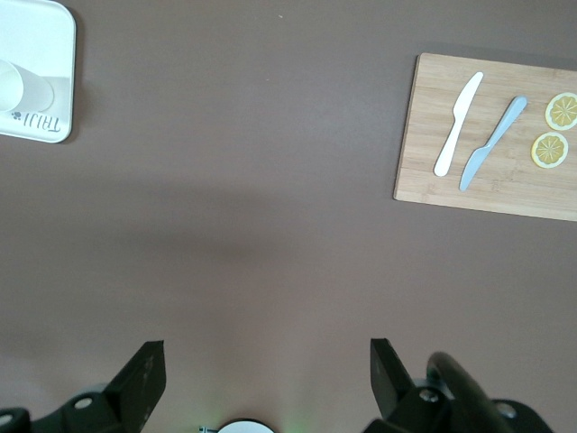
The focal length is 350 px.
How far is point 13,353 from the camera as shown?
679 millimetres

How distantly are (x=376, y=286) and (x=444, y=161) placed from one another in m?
0.249

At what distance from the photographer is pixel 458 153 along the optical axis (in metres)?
0.582

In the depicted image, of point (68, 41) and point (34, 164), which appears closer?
point (68, 41)

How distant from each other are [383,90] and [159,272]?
510 millimetres

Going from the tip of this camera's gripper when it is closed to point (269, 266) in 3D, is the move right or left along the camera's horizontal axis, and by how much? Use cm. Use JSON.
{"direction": "left", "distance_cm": 2.8}

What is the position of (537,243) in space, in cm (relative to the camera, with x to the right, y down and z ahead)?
(44.5, 4.5, 62.2)

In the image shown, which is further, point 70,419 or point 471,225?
point 471,225

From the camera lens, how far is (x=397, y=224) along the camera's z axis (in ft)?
2.030

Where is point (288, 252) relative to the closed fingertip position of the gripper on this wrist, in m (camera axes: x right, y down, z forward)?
(0.006, 0.002, 0.468)

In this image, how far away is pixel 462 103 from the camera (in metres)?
0.567

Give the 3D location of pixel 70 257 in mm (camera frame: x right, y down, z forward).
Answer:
(-406, 73, 640)

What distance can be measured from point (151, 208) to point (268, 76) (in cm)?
30.6

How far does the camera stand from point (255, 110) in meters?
0.586

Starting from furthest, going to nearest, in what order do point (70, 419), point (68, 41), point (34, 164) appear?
point (34, 164), point (68, 41), point (70, 419)

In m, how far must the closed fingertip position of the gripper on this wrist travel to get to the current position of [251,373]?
0.574

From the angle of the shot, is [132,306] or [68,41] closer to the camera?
[68,41]

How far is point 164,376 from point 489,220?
0.623m

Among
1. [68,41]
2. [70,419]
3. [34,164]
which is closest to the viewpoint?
[70,419]

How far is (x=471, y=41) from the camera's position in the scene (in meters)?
0.560

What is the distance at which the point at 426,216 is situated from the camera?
61.6cm

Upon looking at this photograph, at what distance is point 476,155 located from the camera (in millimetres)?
582

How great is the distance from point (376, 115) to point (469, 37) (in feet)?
0.625

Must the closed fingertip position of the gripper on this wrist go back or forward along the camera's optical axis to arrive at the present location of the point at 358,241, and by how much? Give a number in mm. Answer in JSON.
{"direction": "forward", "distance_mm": 462}

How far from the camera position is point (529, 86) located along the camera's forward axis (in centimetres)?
56.3

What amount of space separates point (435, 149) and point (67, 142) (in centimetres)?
63.0

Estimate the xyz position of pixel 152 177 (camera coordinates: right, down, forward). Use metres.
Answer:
(-0.241, -0.071, 0.609)
